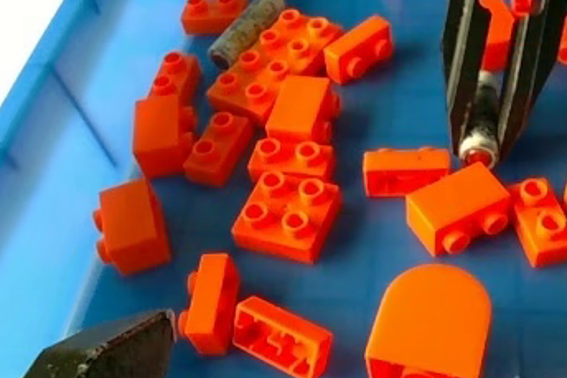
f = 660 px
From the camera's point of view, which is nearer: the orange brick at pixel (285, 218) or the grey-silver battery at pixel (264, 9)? orange brick
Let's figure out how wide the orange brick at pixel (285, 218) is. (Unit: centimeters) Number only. 3.0
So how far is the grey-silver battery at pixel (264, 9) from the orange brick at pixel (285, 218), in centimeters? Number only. 12.0
